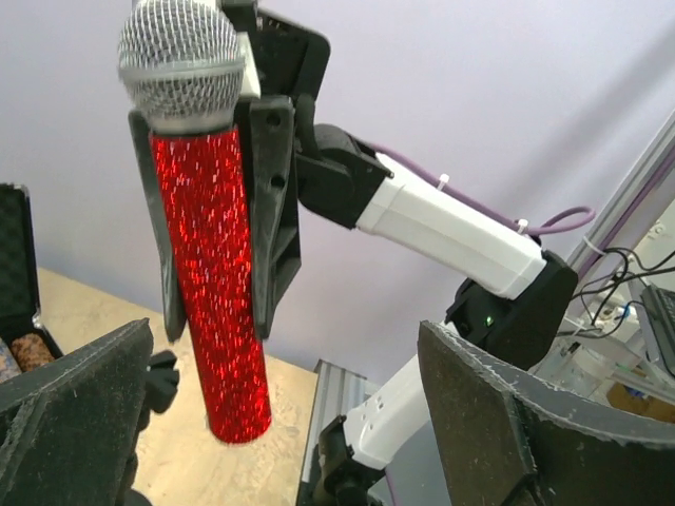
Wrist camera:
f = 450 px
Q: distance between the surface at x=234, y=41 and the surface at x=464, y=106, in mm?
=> 542 millimetres
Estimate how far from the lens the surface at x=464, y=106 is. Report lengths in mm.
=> 657 millimetres
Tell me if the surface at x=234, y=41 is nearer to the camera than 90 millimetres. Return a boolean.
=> false
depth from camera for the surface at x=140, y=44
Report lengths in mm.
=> 166 millimetres
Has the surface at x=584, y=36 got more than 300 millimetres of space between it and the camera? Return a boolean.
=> true
